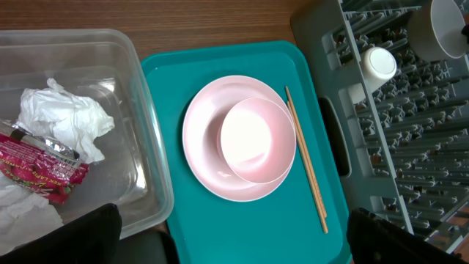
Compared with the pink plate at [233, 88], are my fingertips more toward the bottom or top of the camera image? bottom
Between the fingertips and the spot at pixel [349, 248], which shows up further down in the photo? the spot at pixel [349, 248]
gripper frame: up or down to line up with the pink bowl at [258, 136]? down
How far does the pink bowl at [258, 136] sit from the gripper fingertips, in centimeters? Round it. 29 centimeters
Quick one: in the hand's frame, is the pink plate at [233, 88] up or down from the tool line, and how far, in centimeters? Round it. down by 3 centimeters
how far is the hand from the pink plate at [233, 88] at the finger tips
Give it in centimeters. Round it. 29 centimeters
